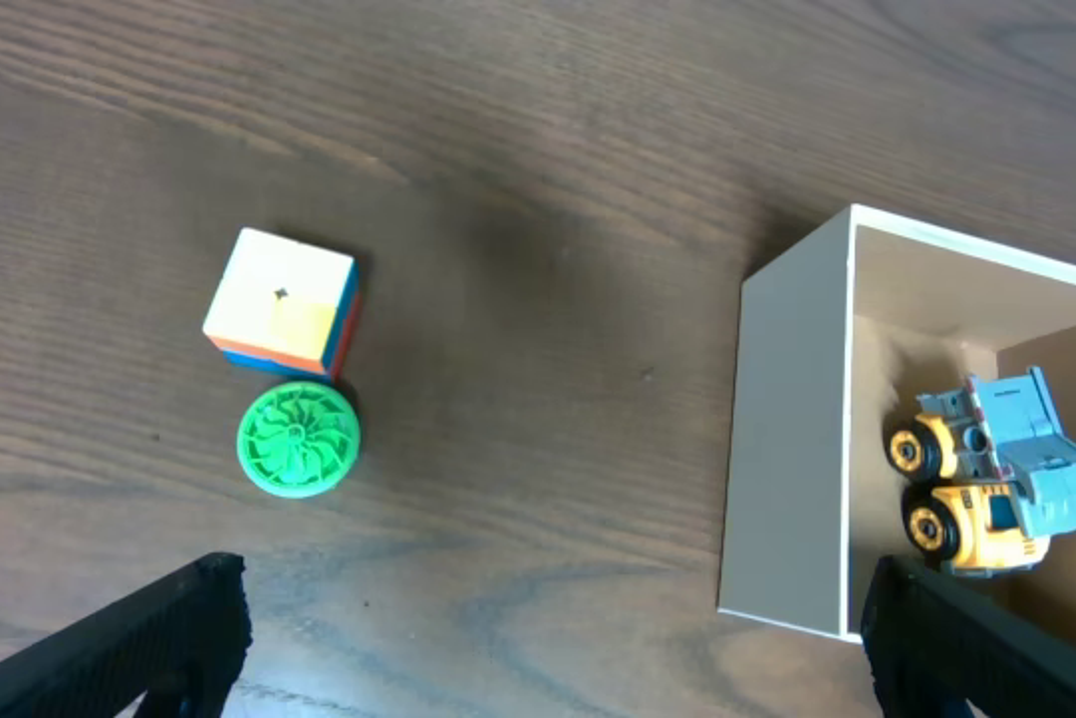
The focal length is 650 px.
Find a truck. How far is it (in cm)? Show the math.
Location: (991, 479)
Opposite edges: (963, 390), (1030, 568)
Span in the image = √((1030 − 963)² + (568 − 390)²) = 190 px
Physical span ≈ 9.4 cm
Depth = focal length × physical span ÷ span in the image = 650 × 9.4 ÷ 190 = 32.2 cm
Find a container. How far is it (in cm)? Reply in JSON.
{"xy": [794, 449], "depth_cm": 29.3}
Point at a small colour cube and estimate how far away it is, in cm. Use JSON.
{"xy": [283, 302], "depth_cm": 27.4}
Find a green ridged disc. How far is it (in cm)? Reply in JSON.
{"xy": [295, 439], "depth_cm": 28.4}
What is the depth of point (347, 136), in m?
0.355
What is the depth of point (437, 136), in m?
0.367
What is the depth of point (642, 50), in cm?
41.6
